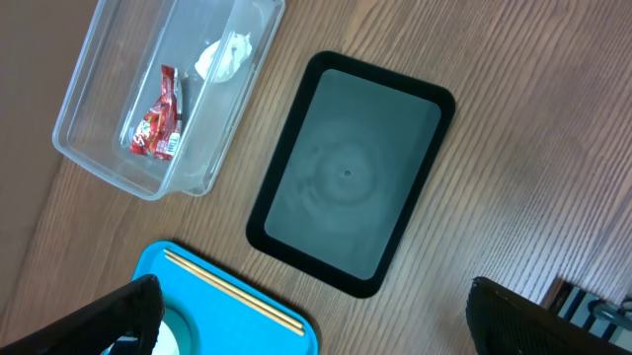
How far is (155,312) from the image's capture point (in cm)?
9.2

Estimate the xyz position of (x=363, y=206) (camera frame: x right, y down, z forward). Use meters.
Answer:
(0.067, 0.040, 0.425)

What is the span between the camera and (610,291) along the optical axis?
0.363 m

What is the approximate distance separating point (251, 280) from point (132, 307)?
406 millimetres

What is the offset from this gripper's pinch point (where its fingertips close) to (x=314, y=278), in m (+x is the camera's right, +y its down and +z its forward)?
(0.002, 0.107, 0.348)

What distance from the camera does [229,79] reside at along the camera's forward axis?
0.434 m

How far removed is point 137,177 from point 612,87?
2.049 feet

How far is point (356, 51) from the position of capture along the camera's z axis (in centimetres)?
42.7

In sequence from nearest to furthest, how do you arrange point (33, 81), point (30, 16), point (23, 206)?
point (30, 16) < point (33, 81) < point (23, 206)

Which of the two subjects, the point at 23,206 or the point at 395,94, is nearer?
the point at 395,94

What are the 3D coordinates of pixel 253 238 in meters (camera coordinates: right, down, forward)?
(-0.086, 0.089, 0.462)

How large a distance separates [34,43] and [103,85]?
11.7 cm

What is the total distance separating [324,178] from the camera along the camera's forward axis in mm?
437

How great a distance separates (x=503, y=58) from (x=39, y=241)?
77.9cm

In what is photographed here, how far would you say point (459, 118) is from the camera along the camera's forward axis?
1.304 feet

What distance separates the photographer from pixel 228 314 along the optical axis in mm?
472

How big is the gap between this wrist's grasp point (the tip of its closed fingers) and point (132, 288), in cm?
4.8

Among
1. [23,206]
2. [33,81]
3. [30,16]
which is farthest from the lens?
[23,206]

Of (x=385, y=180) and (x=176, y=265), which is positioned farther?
(x=176, y=265)

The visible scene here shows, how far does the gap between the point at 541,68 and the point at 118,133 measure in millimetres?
592

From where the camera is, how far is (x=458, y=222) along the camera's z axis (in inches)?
15.73

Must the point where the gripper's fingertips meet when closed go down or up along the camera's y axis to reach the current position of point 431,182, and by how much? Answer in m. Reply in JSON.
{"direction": "up", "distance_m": 0.026}

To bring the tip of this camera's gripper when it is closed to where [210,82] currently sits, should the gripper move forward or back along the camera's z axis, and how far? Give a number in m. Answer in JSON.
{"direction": "forward", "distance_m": 0.275}

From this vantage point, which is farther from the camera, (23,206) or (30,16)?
(23,206)

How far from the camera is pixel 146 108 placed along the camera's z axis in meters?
0.496

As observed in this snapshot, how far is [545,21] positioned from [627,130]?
15.5cm

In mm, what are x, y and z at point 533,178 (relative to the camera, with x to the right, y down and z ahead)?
(263, 3, 379)
